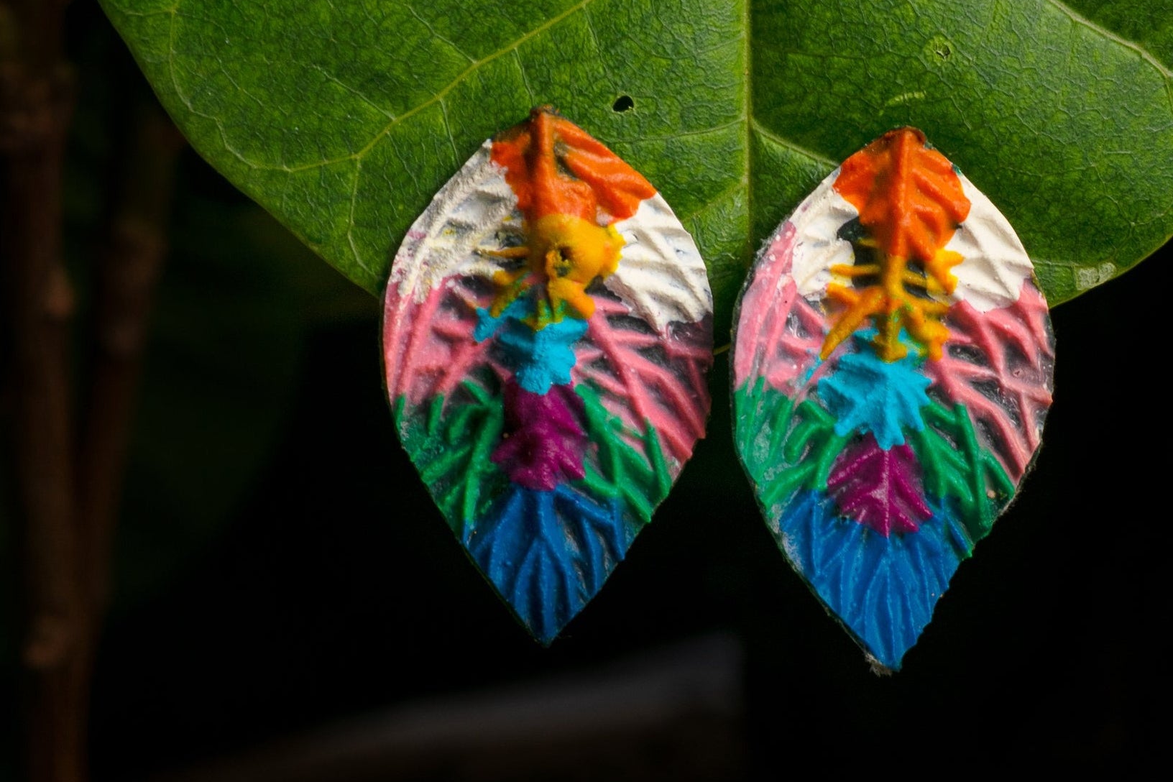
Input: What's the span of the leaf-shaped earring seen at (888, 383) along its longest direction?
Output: 0.039 metres
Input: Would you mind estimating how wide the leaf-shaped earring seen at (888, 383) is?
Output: 0.023 metres
